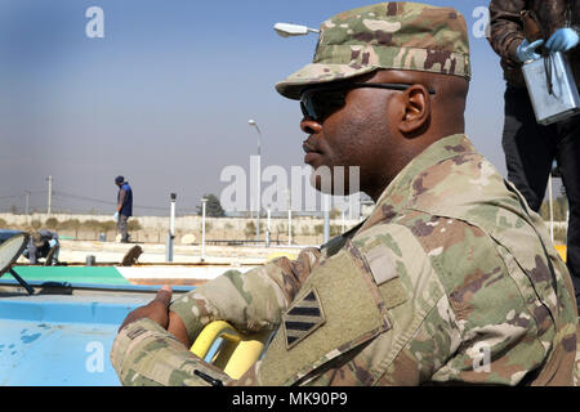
How far apart, point to point, are the black sunglasses at pixel <338, 97> and the yellow handle at pixel <230, 348>?
(a) 661 mm
(b) 336 mm
Answer: (b) 336 mm
Which is the more distant of the black sunglasses at pixel <338, 97> and the spot at pixel <571, 159>?
(a) the black sunglasses at pixel <338, 97>
(b) the spot at pixel <571, 159>
Answer: (b) the spot at pixel <571, 159>
Which one is less deep in the scene, the spot at pixel <563, 79> or the yellow handle at pixel <230, 348>?
(a) the spot at pixel <563, 79>
(b) the yellow handle at pixel <230, 348>
Answer: (b) the yellow handle at pixel <230, 348>
What is the distance between the camera and the spot at pixel <396, 310>?
(a) 474 mm
(b) 940 mm
(c) 668 mm
(d) 1323 mm
Answer: (b) 940 mm
What is the depth value of the spot at pixel <531, 26>?
(a) 1244 mm
(b) 422 mm
(c) 725 mm
Answer: (a) 1244 mm
What is the direct line distance between the spot at pixel <571, 159> and the spot at pixel <563, 79>?
(a) 122 mm
(b) 62 mm
Answer: (a) 122 mm
Roughly how far is the spot at pixel <396, 310> from the spot at pixel <531, 26> in the actual scene?
(a) 311 mm
(b) 547 mm
Answer: (b) 547 mm
